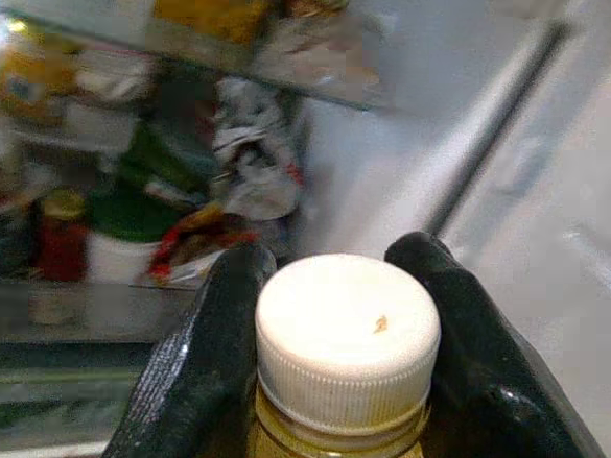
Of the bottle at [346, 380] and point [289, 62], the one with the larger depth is point [289, 62].
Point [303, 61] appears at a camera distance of 35.2cm.
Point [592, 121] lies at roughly 22.0cm from the camera.
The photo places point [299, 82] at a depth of 35.6cm.
